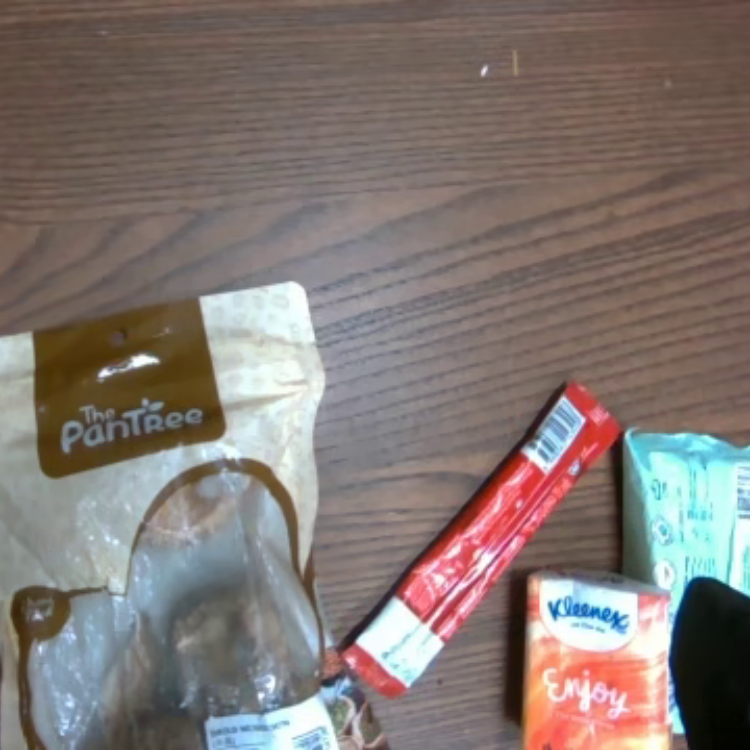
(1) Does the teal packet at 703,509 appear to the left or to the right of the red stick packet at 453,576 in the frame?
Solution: right
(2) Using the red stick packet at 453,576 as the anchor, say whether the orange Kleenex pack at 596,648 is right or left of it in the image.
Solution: right
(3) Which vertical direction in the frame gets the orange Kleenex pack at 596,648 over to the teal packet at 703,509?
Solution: up
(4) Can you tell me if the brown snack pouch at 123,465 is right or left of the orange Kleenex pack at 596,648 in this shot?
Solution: left
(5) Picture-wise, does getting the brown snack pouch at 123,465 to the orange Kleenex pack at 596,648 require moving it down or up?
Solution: down
